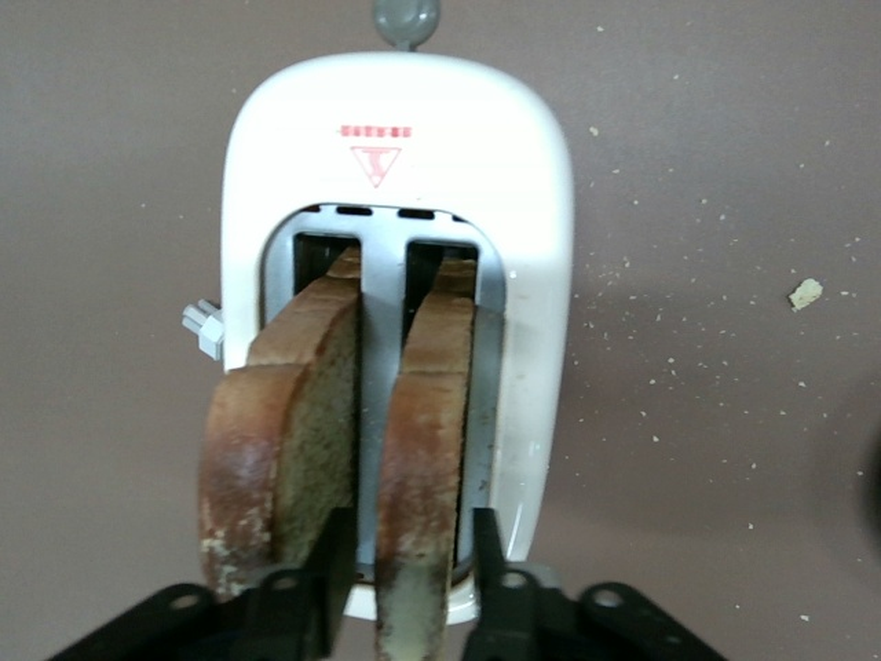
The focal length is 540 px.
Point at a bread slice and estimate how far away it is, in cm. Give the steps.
Location: (417, 503)
Edges: (383, 457), (459, 463)
Size in pixels = √((459 − 383)² + (463 − 457)²) = 76 px
Real size ≈ 1.8 cm
Depth = focal length × real size / size in pixels = 540 × 1.8 / 76 = 12.8 cm
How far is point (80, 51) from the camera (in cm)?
34.4
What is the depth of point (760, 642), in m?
0.374
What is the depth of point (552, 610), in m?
0.113
